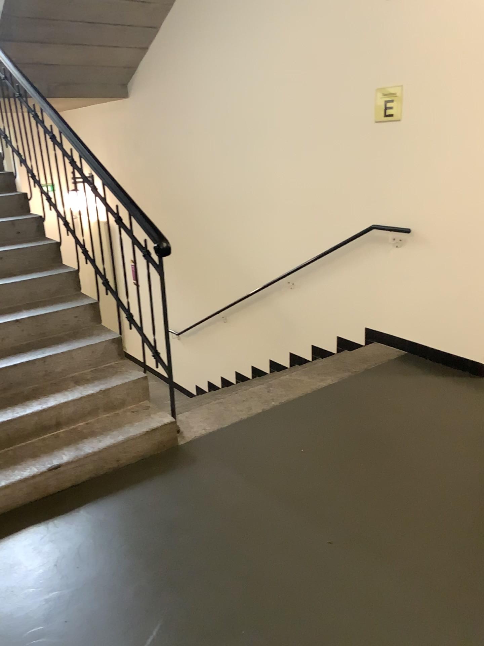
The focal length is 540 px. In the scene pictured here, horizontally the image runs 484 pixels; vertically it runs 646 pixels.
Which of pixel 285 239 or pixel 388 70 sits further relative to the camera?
pixel 285 239

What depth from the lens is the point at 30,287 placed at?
3393 millimetres

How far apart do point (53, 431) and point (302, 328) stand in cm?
257

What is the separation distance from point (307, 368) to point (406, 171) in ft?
4.86

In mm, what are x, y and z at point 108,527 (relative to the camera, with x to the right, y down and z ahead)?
(-547, 871, 2207)

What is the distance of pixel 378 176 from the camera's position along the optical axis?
3.78 m

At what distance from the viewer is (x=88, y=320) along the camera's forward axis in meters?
3.29

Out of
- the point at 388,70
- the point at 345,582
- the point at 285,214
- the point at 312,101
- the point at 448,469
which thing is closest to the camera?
the point at 345,582

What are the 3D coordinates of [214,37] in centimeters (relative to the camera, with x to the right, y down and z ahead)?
(-24, -255, 491)

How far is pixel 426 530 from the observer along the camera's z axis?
2.12 meters

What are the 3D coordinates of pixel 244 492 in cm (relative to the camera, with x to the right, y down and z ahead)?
(2, 79, 241)

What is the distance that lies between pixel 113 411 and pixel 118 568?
97 centimetres

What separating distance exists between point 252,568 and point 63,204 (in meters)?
2.81

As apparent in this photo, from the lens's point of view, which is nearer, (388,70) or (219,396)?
(219,396)

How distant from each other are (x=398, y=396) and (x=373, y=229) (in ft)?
4.35

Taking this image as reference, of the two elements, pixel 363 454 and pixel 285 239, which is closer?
pixel 363 454

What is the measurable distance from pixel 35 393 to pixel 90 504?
728 mm

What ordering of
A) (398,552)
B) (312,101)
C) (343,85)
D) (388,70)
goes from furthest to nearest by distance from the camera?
1. (312,101)
2. (343,85)
3. (388,70)
4. (398,552)

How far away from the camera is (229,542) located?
2.10m

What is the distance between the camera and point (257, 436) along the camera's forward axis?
113 inches

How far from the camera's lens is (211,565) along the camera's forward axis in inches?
78.2

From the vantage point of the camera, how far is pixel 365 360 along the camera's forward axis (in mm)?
3777

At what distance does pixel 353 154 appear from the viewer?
12.8 ft
